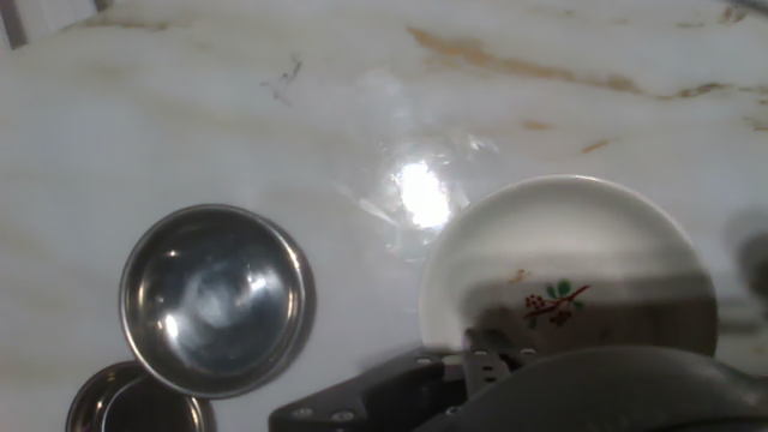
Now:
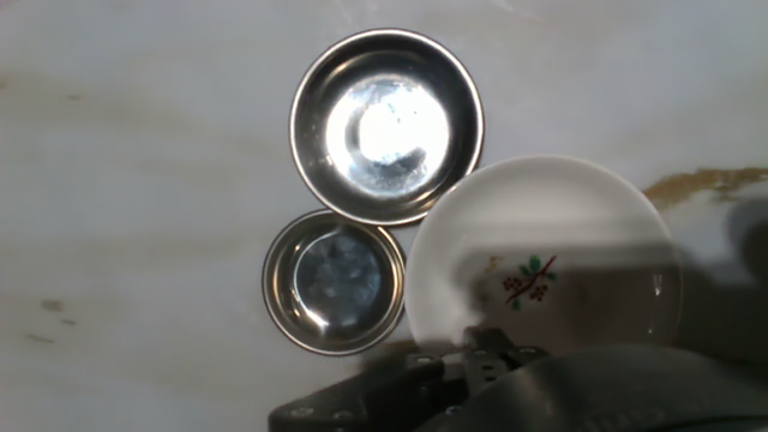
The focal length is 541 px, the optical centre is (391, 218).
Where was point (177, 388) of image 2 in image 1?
out of view
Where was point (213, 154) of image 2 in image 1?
[52, 282]
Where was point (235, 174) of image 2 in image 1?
[69, 306]
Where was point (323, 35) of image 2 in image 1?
[178, 189]
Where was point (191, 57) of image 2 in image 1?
[51, 185]
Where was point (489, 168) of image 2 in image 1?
moved
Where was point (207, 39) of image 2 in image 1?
[69, 171]
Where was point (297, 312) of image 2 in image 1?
out of view
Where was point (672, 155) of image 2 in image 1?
hidden
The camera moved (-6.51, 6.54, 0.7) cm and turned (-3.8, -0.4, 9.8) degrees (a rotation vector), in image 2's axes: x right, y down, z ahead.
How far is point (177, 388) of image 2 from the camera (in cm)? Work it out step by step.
In image 1: out of view, so can't triangulate
Depth ≈ 24.1 cm
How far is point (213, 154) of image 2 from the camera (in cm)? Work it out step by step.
In image 1: (52, 282)
Lens distortion: small
Without the rotation = (52, 282) rotated by (3.8, 0.4, -9.8) degrees = (73, 301)
Disparity in y = 301 − 154 = 147 px
Pixels from centre = 301 − 218 = 83 px
Depth = (focal length × move down − pixels from centre × move ahead) ÷ disparity = (541 × 6.54 − 83 × 0.7) ÷ 147 = (3538.14 − 58.1) ÷ 147 = 3480.04 ÷ 147 = 23.7 cm
